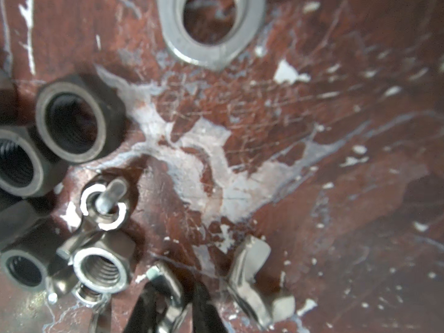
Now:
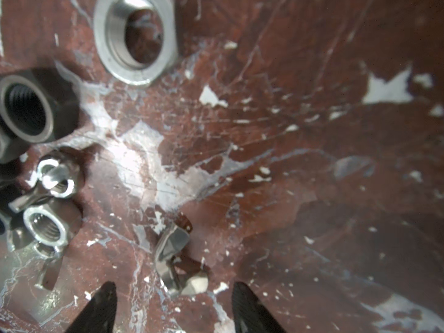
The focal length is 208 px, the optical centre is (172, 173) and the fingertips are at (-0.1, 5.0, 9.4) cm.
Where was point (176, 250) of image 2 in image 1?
[256, 268]
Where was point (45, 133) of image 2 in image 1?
[96, 148]
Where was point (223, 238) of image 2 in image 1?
[308, 244]
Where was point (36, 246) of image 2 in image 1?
[78, 292]
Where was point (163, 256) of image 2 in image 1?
[242, 279]
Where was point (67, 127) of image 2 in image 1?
[113, 142]
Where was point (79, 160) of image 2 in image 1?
[127, 179]
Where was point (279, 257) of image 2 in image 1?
[383, 255]
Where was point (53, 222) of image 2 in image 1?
[111, 262]
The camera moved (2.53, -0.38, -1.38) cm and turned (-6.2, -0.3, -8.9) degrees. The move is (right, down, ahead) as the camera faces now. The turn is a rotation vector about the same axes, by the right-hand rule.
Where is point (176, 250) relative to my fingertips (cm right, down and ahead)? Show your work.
In image 1: (256, 268)
Lens distortion: small
Without the rotation = (256, 268) rotated by (6.2, 0.3, 8.9) degrees = (240, 253)
Disparity in x = 240 - 176 = 64 px
Pixels from centre = 240 - 172 = 68 px
Depth = (focal length * move right - pixels from centre * move ahead) / disparity = (208 * 2.53 - 68 * (-1.38)) / 64 = (526.24 - (-93.84)) / 64 = 620.08 / 64 = 9.7 cm
Right of the camera ≈ 0.2 cm
Down from the camera ≈ 3.4 cm
From the fingertips = (right, down, depth) - fingertips = (0.2, 3.4, 9.7) - (-0.1, 5.0, 9.4) = (0.3, -1.6, 0.3) cm
Would closing now pinch that exact spot? maybe
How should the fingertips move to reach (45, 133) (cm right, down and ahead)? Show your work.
In image 1: (96, 148)
Lens distortion: small
Without the rotation = (96, 148) rotated by (6.2, 0.3, 8.9) degrees = (102, 113)
Disparity in x = 102 - 45 = 57 px
Pixels from centre = 102 - 172 = -70 px
Depth = (focal length * move right - pixels from centre * move ahead) / disparity = (208 * 2.53 - (-70) * (-1.38)) / 57 = (526.24 - 96.6) / 57 = 429.64 / 57 = 7.5 cm
Right of the camera = (x - centre x) * depth / focal length = (45 - 172) * 7.5 / 208 = -4.6 cm
Down from the camera = (y - centre y) * depth / focal length = (133 - 173) * 7.5 / 208 = -1.4 cm
From the fingertips = (right, down, depth) - fingertips = (-4.6, -1.4, 7.5) - (-0.1, 5.0, 9.4) = (-4.5, -6.4, -1.9) cm
Would closing now pinch that exact spot? no
